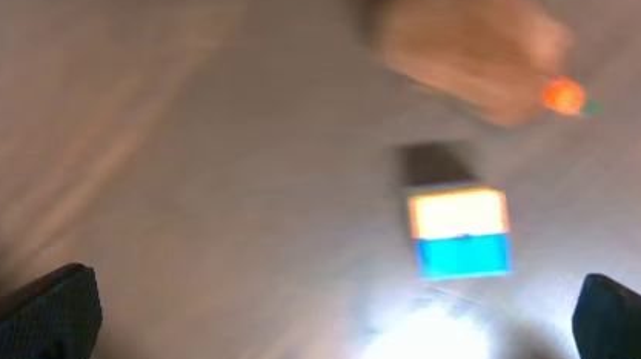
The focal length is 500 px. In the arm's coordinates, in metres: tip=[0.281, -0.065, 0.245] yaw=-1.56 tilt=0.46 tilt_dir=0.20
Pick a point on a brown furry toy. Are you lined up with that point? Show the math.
Brown furry toy: pixel (468, 36)
Where the gripper would land: (366, 187)
Offset right in the image ≈ 0.058 m
Offset up in the image ≈ 0.090 m
Image right, in the arm's axes = (cos(yaw), sin(yaw)) = (cos(-1.56), sin(-1.56)) = (0.011, -1.000)
Image up, in the arm's axes = (-sin(yaw), cos(yaw)) = (1.000, 0.011)
Move = offset right × image right + offset up × image up = 0.058 × (0.011, -1.000) + 0.090 × (1.000, 0.011) = (0.091, -0.057) m
Target = tip + move = (0.281, -0.065) + (0.091, -0.057) = (0.372, -0.122) m
Length of the move = √(0.091² + (-0.057)²) = 0.107 m
Lined up (within 0.02 m)? 0.107 ≥ 0.02, so no
